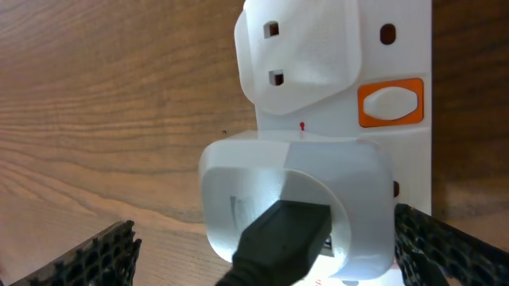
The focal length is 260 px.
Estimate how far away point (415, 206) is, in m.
0.095
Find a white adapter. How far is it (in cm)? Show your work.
Location: (335, 54)
Edge pixels: (224, 140), (430, 140)
Apparent size = 430 - 224 = 206 px
Real size ≈ 7.3 cm
Distance = focal length × real size / apparent size = 260 × 7.3 / 206 = 9.2 cm
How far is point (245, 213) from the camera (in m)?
0.086
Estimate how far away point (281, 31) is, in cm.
9.6
